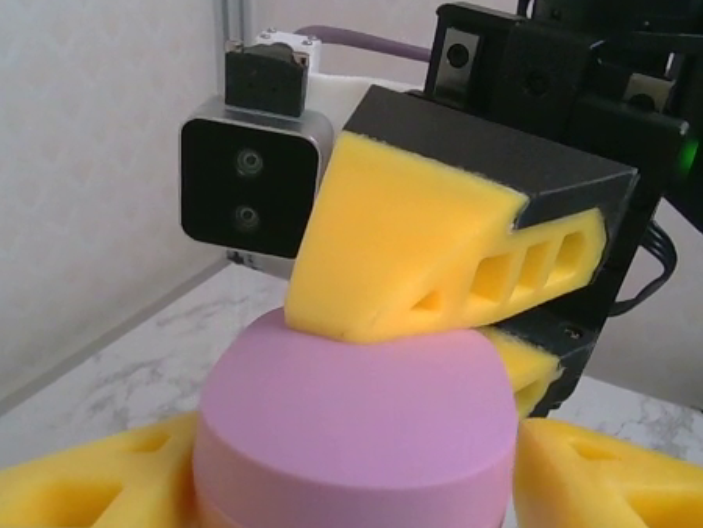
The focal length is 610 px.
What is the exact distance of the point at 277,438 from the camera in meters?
0.07

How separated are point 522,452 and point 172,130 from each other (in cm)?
73.1

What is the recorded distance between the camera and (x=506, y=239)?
0.09 metres

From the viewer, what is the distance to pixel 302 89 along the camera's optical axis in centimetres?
16.5

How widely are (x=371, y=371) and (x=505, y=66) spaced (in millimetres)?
89

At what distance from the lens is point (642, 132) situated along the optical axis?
12.8 cm

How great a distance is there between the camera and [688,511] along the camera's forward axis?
0.07m

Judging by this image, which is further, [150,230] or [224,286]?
[224,286]

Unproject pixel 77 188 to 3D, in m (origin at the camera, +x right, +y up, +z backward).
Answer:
(-0.289, 0.080, -0.646)

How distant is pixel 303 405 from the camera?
77 mm

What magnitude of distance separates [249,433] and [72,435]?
582 millimetres

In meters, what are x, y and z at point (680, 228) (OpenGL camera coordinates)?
(0.353, 0.038, -0.642)

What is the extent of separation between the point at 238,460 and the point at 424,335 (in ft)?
0.12

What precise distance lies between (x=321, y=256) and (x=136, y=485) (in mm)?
40

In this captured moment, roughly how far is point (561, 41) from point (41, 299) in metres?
0.64

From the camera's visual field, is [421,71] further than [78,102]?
Yes

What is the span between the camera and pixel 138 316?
75.9cm

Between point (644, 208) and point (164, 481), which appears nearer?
point (164, 481)

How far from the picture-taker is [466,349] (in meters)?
0.09

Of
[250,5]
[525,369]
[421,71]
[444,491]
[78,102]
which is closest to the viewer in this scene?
[444,491]

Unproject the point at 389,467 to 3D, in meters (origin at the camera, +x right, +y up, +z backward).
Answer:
(0.004, -0.023, -0.069)

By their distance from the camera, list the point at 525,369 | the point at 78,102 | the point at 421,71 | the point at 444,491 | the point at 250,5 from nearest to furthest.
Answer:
the point at 444,491 → the point at 525,369 → the point at 78,102 → the point at 421,71 → the point at 250,5

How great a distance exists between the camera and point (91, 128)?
0.64m
